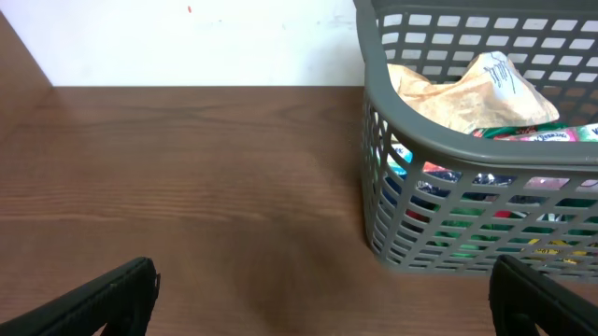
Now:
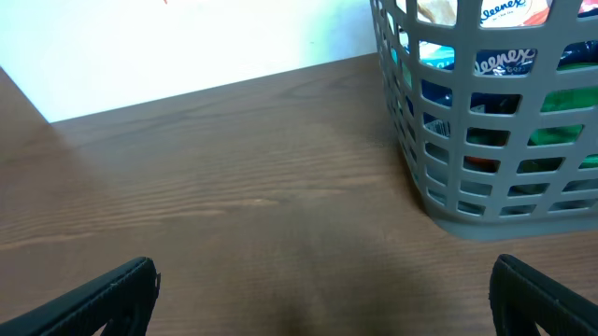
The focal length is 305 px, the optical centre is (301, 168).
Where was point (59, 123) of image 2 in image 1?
[64, 89]
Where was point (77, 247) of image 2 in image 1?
[111, 230]
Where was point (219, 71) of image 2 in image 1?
[225, 74]
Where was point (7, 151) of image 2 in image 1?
[16, 114]
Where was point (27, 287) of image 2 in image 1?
[76, 257]
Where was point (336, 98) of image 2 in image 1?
[323, 129]
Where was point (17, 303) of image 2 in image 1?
[71, 269]
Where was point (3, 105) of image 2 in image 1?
[14, 70]
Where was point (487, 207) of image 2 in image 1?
[403, 261]
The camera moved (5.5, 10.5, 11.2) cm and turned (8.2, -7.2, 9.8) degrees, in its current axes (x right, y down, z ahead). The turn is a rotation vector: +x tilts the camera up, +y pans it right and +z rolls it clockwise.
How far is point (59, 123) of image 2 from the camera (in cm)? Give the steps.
In image 1: (64, 89)
Lens distortion: small
With the camera's turn undone = (64, 89) rotated by (-8.2, 7.2, -9.8) degrees = (118, 173)
Parallax in x = 118 - 59 = 59 px
Pixels from centre = 118 - 301 = -183 px
Depth = (focal length × move right - pixels from centre × move ahead) / parallax = (305 × 5.5 - (-183) × 11.2) / 59 = (1677.5 - (-2049.6)) / 59 = 3727.1 / 59 = 63.2 cm
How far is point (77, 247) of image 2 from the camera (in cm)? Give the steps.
In image 1: (111, 230)
Lens distortion: small
With the camera's turn undone = (111, 230) rotated by (-8.2, 7.2, -9.8) degrees = (170, 299)
Parallax in x = 170 - 77 = 93 px
Pixels from centre = 170 - 301 = -131 px
Depth = (focal length × move right - pixels from centre × move ahead) / parallax = (305 × 5.5 - (-131) × 11.2) / 93 = (1677.5 - (-1467.2)) / 93 = 3144.7 / 93 = 33.8 cm
